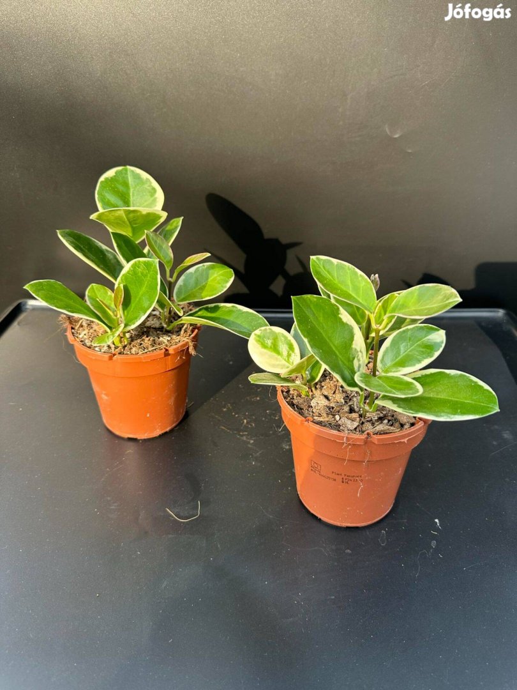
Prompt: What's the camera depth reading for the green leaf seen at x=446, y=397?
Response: Around 51.7 centimeters

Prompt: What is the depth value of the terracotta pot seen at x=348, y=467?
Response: Around 55.3 centimeters

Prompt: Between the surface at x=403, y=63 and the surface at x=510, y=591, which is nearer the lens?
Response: The surface at x=510, y=591

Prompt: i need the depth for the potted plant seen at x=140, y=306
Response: Around 58.8 centimeters

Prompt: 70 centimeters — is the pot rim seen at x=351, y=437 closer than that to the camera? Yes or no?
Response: Yes

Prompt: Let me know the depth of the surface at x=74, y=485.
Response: Around 63.1 centimeters

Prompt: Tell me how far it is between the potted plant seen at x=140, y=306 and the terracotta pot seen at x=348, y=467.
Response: Around 19.7 centimeters

